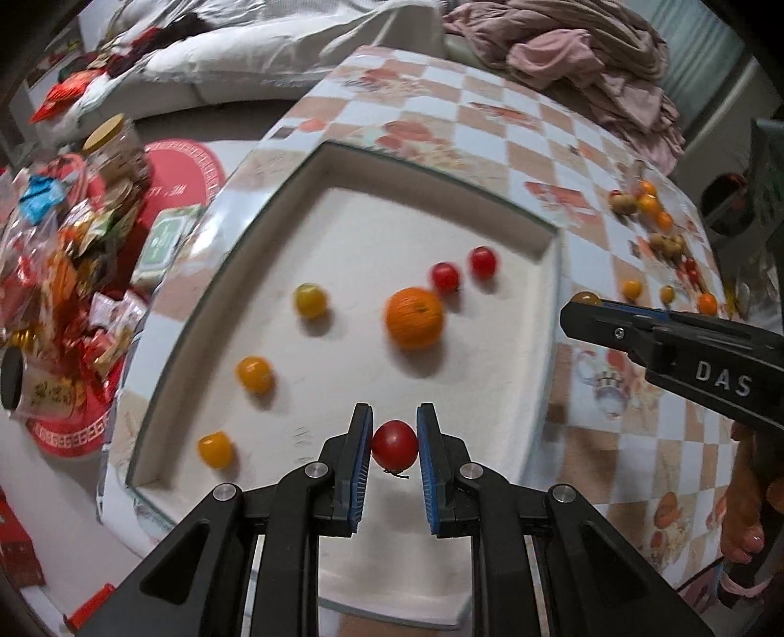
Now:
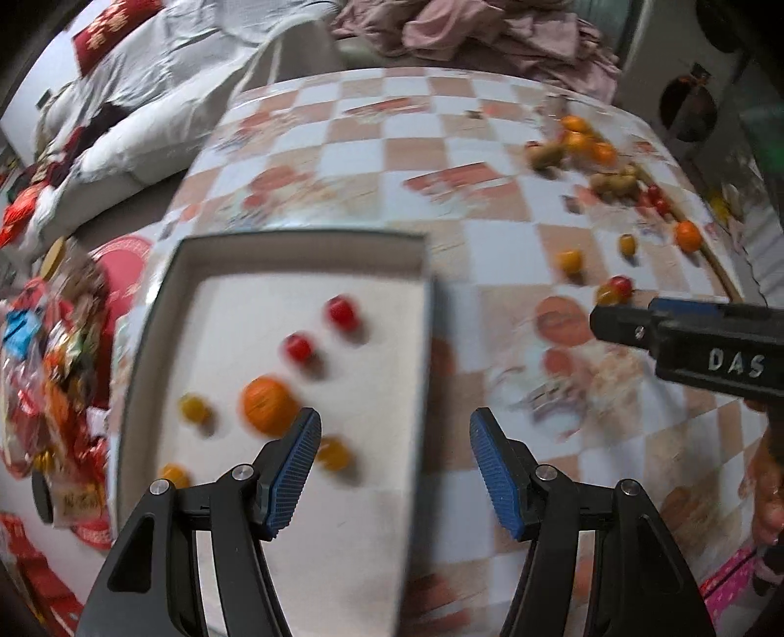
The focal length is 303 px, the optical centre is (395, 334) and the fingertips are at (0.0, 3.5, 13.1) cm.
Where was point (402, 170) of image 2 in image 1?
[521, 172]
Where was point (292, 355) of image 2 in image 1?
[437, 281]
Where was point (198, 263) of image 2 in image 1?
[331, 170]
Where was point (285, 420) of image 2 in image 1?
[433, 333]
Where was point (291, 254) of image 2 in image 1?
[434, 198]
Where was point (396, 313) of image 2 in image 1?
[520, 280]
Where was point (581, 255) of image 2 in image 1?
[641, 288]
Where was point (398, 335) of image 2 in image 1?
[520, 297]
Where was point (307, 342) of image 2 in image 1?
[457, 274]
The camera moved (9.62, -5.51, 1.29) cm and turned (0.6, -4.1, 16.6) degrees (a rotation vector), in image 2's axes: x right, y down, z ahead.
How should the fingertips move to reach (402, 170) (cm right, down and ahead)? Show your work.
Same point in image 1: (521, 172)
Lens distortion: too large to triangulate
Depth ~ 25.9 cm
Right of the camera ~ 0.6 cm
Down from the camera ~ -15.7 cm
From the fingertips = (right, down, depth) - fingertips = (0.6, -15.7, 25.9) - (0.0, 3.5, 13.1) = (0.6, -19.2, 12.8) cm
Would closing now pinch that exact spot? no
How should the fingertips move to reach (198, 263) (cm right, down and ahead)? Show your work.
Same point in image 1: (331, 170)
Lens distortion: too large to triangulate
Depth ~ 22.5 cm
Right of the camera ~ -17.7 cm
Down from the camera ~ -6.4 cm
From the fingertips = (right, down, depth) - fingertips = (-17.7, -6.4, 22.5) - (0.0, 3.5, 13.1) = (-17.7, -9.9, 9.4) cm
Would closing now pinch that exact spot? no
